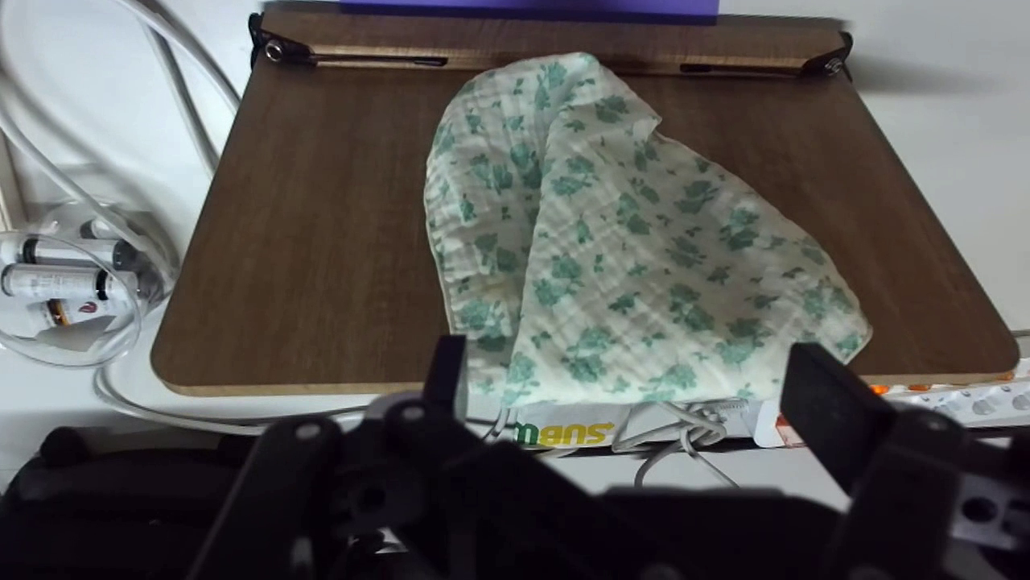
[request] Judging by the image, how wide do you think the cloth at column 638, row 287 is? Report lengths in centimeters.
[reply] Approx. 17.9 cm
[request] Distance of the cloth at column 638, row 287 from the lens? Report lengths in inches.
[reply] Approx. 10.5 in
